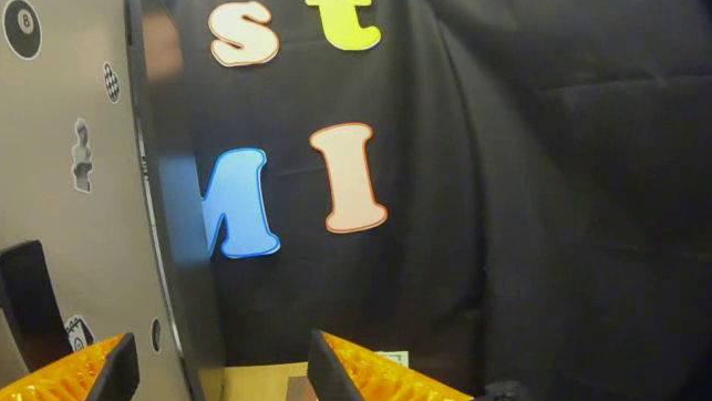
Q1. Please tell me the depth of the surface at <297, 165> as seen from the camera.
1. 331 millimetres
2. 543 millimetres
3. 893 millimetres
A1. 3

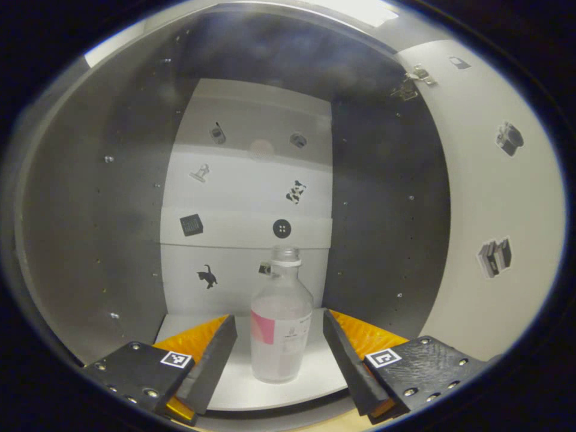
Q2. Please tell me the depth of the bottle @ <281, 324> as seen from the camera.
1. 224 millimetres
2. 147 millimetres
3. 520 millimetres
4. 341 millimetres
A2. 2

